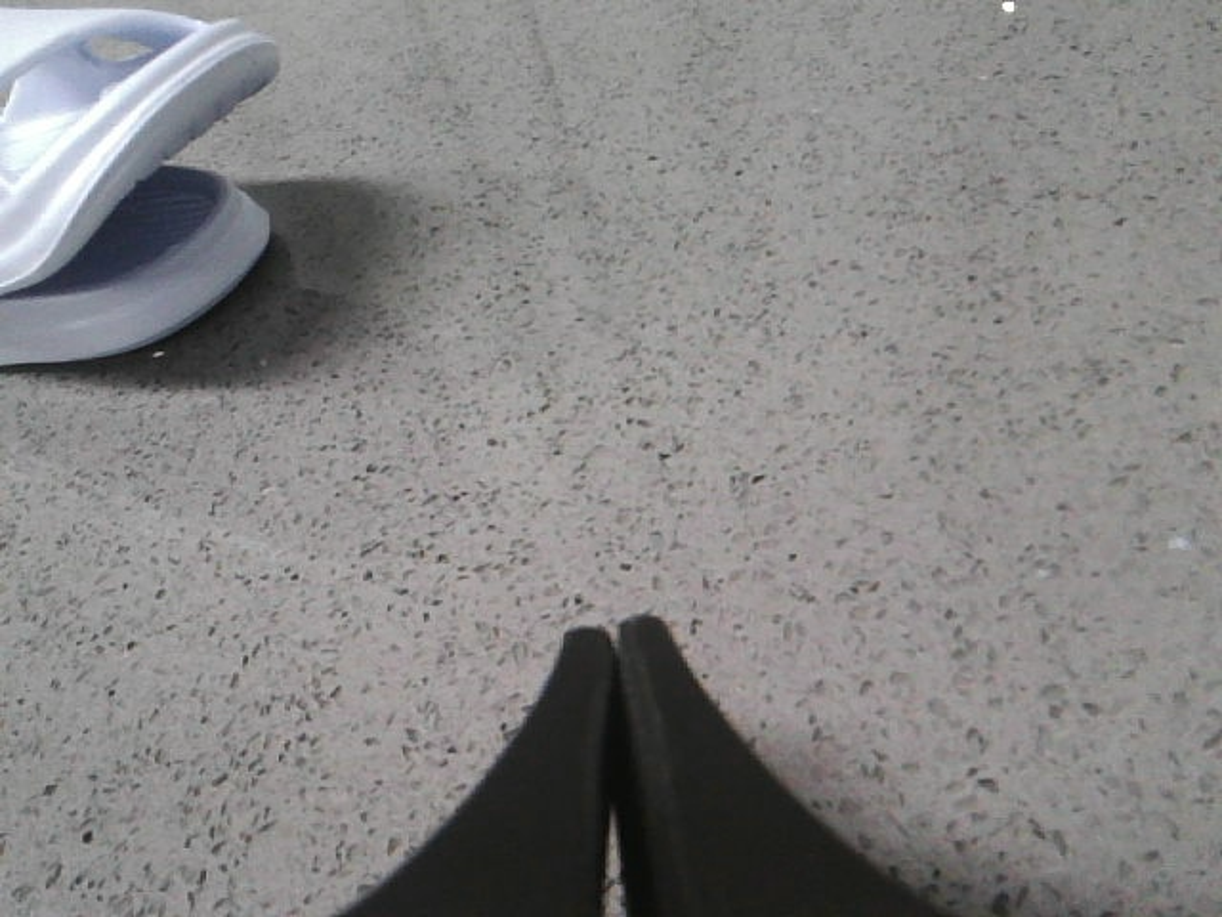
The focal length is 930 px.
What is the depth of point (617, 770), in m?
0.09
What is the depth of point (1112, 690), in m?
0.16
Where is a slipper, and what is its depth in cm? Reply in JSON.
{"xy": [184, 237], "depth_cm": 28.0}
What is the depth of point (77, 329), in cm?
27.4
